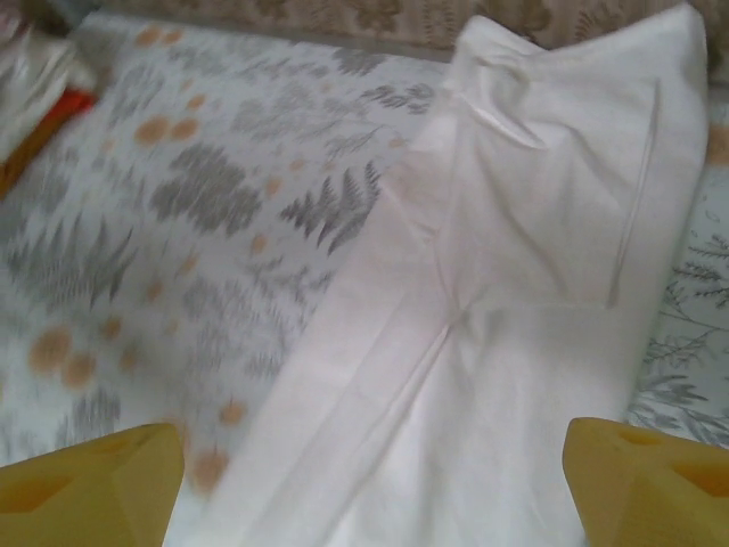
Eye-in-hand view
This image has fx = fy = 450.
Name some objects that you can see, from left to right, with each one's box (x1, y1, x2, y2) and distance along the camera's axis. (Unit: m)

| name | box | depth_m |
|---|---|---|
| white cloth garment | [0, 6, 97, 164] | 0.450 |
| white cloth garment | [191, 6, 707, 547] | 0.296 |

